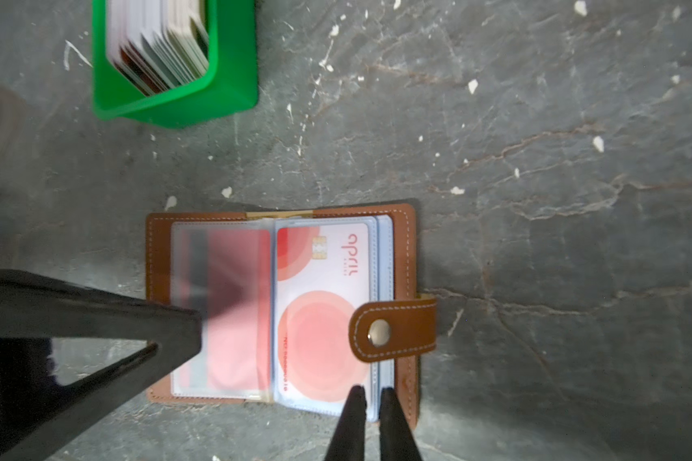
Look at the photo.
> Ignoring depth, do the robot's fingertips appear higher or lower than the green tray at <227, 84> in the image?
lower
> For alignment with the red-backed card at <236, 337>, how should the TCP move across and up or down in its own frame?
left 76mm, down 26mm
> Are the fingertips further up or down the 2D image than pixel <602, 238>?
down
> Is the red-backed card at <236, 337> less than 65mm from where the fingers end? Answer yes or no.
no
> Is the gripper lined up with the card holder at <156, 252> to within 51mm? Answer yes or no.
no
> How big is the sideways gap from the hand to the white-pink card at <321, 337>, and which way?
left 26mm
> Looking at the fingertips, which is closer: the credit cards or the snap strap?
the snap strap
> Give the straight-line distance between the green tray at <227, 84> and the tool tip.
160mm
